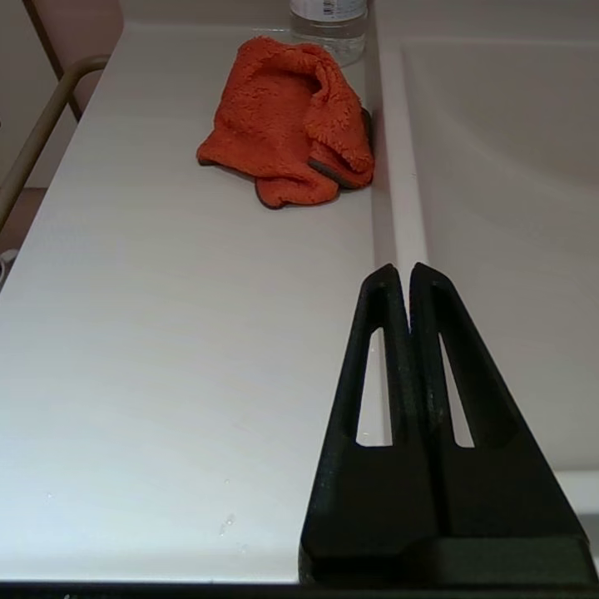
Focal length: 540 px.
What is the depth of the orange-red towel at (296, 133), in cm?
35.1
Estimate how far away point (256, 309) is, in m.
0.31
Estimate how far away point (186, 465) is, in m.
0.25
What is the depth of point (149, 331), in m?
0.30
